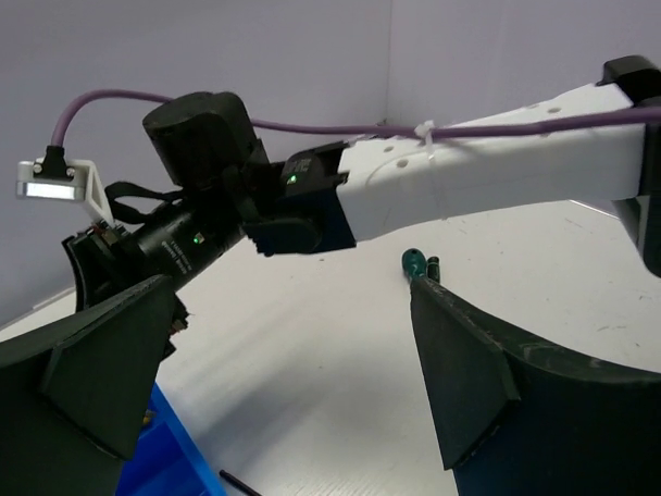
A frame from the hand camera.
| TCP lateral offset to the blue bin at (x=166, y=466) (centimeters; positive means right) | -13 |
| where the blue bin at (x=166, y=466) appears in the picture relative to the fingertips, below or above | below |
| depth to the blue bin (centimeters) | 43 |
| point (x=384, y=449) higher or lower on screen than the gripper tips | lower |
